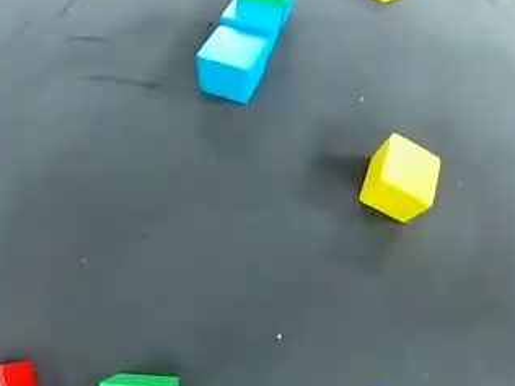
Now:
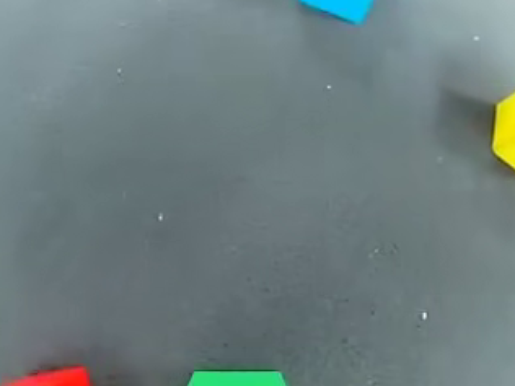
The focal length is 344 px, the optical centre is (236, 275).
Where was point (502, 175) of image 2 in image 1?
[371, 219]
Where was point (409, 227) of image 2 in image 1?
[271, 267]
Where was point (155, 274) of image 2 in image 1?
[83, 301]
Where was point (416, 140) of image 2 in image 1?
[283, 198]
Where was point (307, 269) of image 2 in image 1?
[186, 300]
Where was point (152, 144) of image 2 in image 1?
[85, 209]
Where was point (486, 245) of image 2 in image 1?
[349, 278]
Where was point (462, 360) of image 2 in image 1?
[327, 374]
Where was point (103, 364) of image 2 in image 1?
[47, 364]
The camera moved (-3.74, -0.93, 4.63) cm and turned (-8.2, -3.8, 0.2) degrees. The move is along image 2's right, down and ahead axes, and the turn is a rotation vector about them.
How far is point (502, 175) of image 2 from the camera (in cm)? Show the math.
In image 1: (371, 219)
Lens distortion: too large to triangulate
Depth ≈ 11.7 cm
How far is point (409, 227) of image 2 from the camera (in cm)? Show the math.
In image 1: (271, 267)
Lens distortion: too large to triangulate
Depth ≈ 11.7 cm
